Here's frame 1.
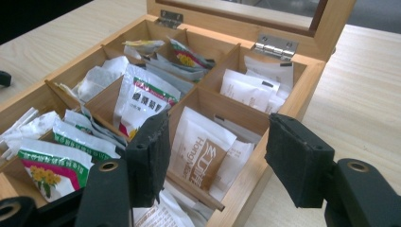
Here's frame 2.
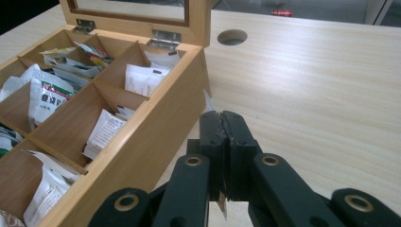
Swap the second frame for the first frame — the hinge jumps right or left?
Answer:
Right
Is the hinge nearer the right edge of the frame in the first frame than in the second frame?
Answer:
Yes
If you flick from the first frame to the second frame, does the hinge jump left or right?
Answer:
Left
